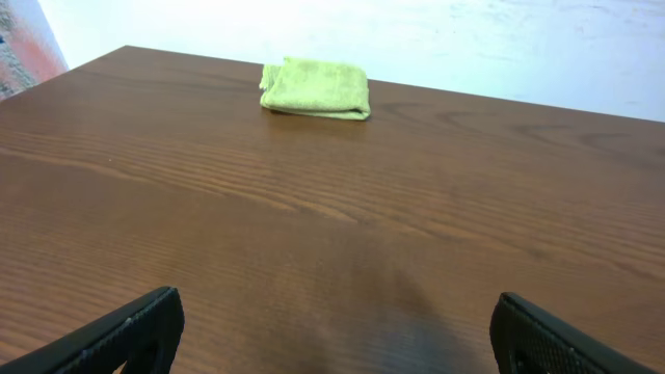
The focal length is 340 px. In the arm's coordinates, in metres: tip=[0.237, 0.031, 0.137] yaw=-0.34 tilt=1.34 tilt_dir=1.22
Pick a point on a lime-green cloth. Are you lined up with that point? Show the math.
Lime-green cloth: pixel (313, 87)
Where the gripper would land if it went straight down: below the picture
Offset right in the picture ≈ -0.024 m
Offset up in the picture ≈ 0.402 m
Picture right, in the arm's axes = (cos(yaw), sin(yaw)) = (cos(-0.34), sin(-0.34)) = (0.943, -0.333)
Picture up, in the arm's axes = (-sin(yaw), cos(yaw)) = (0.333, 0.943)
Move = offset right · picture right + offset up · picture up = -0.024 · (0.943, -0.333) + 0.402 · (0.333, 0.943) = (0.111, 0.387) m
Target = tip + move = (0.237, 0.031) + (0.111, 0.387) = (0.348, 0.418) m
Distance to move = √(0.111² + 0.387²) = 0.403 m
Lined up (within 0.02 m)? 0.403 ≥ 0.02, so no
